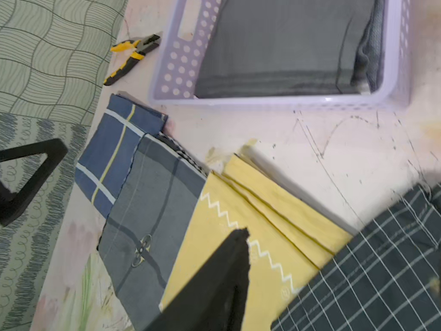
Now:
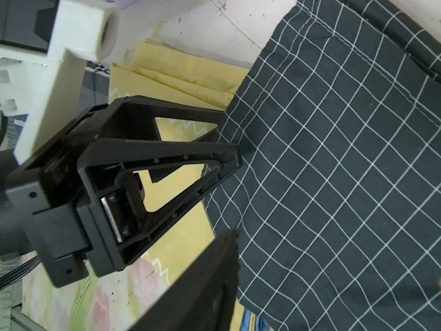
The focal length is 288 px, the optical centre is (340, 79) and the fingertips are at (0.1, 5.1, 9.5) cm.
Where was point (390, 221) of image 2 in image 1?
out of view
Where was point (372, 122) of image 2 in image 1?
out of view
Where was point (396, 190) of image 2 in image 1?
out of view
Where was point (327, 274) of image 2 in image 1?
out of view
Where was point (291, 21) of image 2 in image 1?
[397, 216]
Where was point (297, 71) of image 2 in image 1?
[394, 260]
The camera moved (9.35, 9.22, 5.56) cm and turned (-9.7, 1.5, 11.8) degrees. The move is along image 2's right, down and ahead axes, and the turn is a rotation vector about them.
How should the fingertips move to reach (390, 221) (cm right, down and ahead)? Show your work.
In image 1: out of view, so can't triangulate
Estimated depth ~ 17.8 cm
Right of the camera ~ 3.1 cm
Down from the camera ~ 8.2 cm
From the fingertips = (right, down, depth) - fingertips = (3.1, 8.2, 17.8) - (0.1, 5.1, 9.5) = (3.0, 3.1, 8.3) cm
Between the fingers? no
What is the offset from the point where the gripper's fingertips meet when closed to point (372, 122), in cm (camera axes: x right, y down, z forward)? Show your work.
In image 1: out of view, so can't triangulate
Estimated depth ~ 18.3 cm
Right of the camera ~ 2.0 cm
Down from the camera ~ 2.5 cm
From the fingertips = (right, down, depth) - fingertips = (2.0, 2.5, 18.3) - (0.1, 5.1, 9.5) = (1.9, -2.6, 8.8) cm
Between the fingers? no
